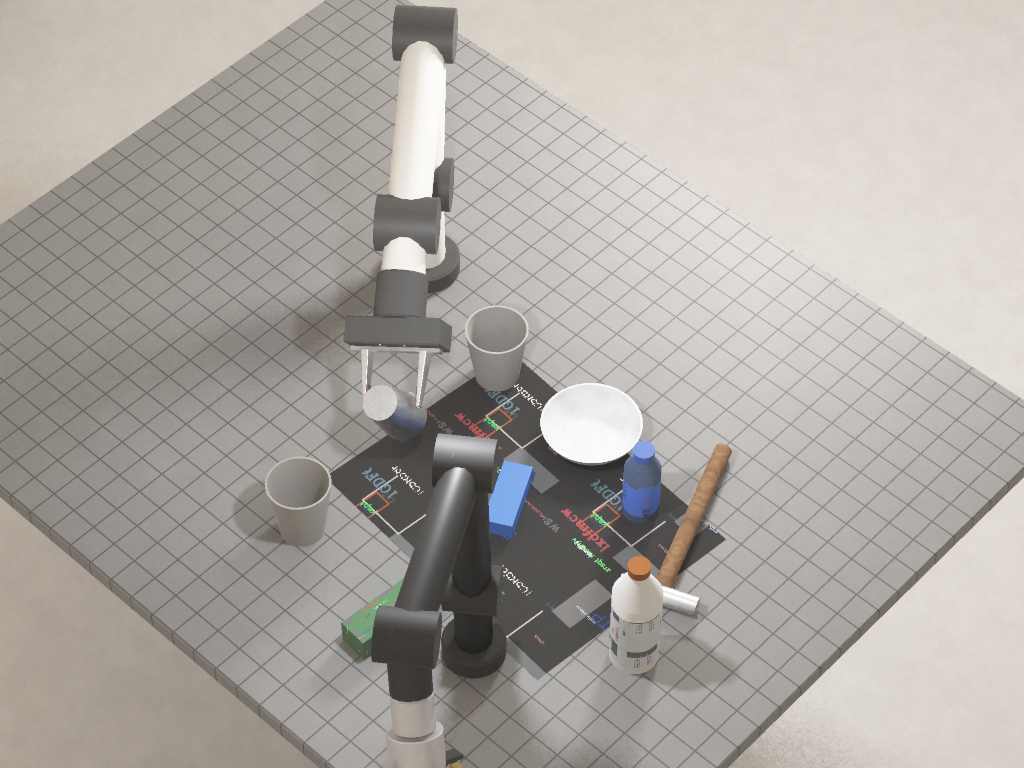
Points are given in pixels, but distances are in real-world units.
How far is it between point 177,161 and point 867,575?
4.196 ft

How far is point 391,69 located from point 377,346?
2.584 ft

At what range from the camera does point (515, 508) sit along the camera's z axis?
356.4 cm

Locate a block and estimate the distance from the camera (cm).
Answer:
[509, 497], 357.6 cm

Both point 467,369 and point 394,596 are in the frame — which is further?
point 467,369

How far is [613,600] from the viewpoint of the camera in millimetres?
3331

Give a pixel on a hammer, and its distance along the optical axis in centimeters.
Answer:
[689,533], 354.0 centimeters

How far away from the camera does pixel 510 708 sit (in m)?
3.389

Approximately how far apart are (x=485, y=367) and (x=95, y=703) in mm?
1042

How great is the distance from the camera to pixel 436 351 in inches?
137.53

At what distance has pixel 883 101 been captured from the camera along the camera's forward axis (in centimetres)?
518.0

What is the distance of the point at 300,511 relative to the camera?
3473mm

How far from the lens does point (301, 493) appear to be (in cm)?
356.9

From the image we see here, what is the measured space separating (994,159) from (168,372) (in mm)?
2005

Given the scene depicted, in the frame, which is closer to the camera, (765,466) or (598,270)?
(765,466)

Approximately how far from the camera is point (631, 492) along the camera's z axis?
3534 millimetres

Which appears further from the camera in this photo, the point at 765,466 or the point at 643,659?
the point at 765,466

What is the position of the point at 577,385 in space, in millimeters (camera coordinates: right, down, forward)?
(94, 2, 3688)

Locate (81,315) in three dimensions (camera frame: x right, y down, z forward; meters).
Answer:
(-0.637, -0.101, 3.825)
